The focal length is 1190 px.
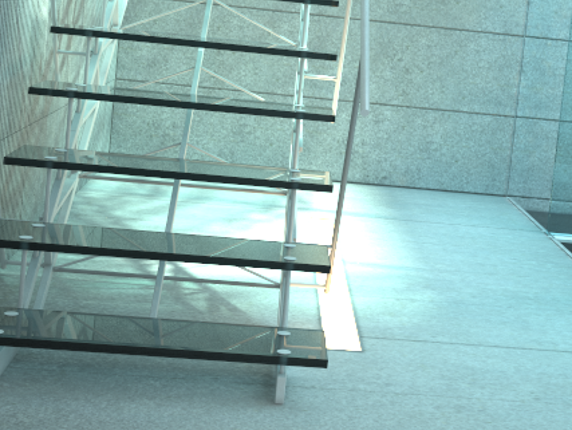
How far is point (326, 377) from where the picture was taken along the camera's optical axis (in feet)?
9.59

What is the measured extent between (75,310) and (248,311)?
47cm

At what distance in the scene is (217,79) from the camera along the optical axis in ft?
19.0

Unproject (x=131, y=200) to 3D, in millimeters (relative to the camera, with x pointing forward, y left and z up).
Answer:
(4945, 621, 65)

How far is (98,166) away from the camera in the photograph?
308 cm

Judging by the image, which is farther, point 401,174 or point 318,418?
point 401,174

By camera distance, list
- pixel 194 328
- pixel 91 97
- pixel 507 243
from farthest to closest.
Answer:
1. pixel 507 243
2. pixel 91 97
3. pixel 194 328

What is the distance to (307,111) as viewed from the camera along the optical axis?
3323mm

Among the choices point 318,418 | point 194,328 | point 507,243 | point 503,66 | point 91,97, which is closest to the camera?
point 318,418

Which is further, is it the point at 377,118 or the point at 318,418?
the point at 377,118

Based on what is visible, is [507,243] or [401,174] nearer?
[507,243]

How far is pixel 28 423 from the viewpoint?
250 cm

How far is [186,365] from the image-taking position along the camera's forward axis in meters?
2.94

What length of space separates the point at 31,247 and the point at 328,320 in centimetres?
92

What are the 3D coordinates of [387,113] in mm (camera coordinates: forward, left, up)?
(5816, -499, 499)

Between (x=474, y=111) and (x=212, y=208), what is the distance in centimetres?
159

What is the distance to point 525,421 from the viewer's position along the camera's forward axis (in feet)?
8.92

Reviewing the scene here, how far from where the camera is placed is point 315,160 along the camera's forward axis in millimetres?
5859

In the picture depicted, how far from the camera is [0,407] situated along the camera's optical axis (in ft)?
8.45

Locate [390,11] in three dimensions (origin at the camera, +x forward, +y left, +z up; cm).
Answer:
(572, -51, 99)

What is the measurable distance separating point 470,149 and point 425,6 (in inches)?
29.5

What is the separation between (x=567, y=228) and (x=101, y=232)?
2235mm

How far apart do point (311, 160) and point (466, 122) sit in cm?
79
